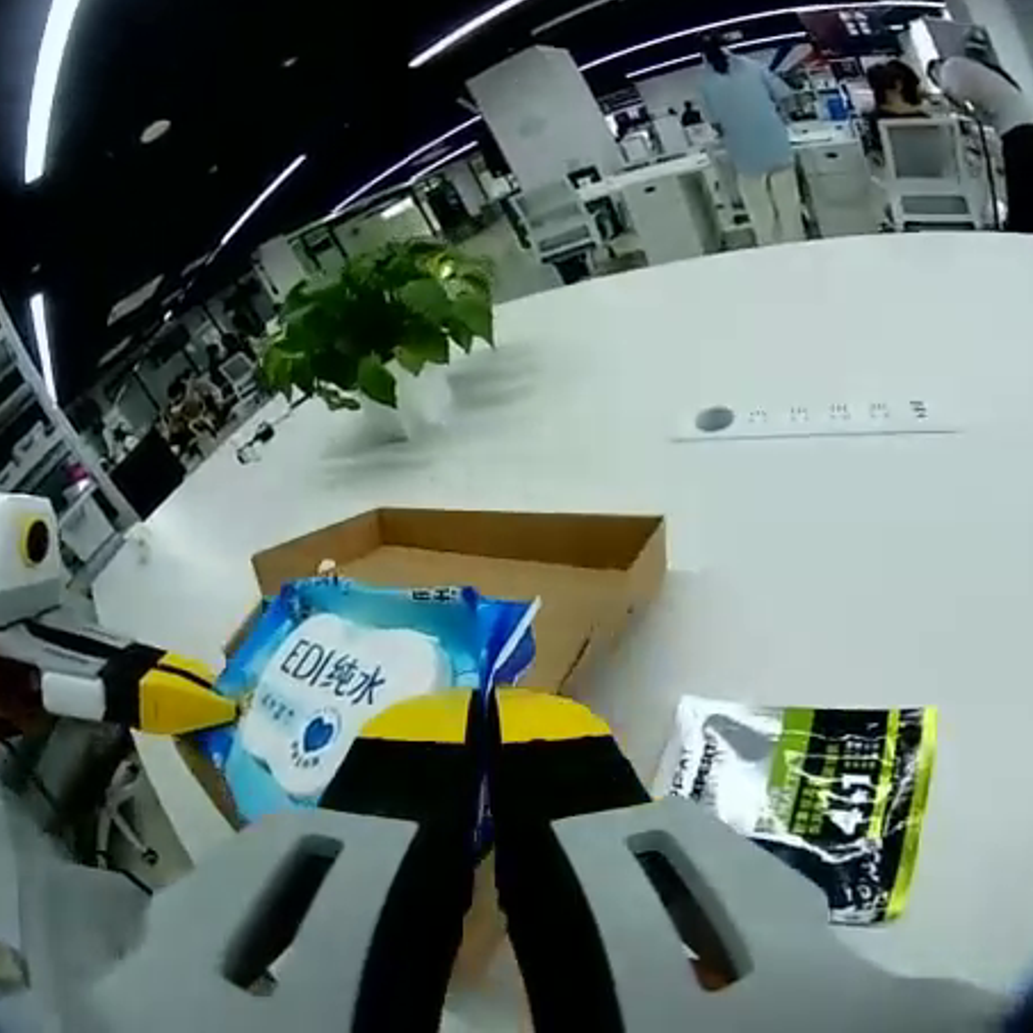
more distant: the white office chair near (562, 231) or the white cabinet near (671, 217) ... white office chair
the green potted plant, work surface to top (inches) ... 10.1
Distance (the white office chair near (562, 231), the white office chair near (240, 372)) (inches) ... 152.5
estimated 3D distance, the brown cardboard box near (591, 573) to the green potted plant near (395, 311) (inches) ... 17.7
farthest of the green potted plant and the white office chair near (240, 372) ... white office chair
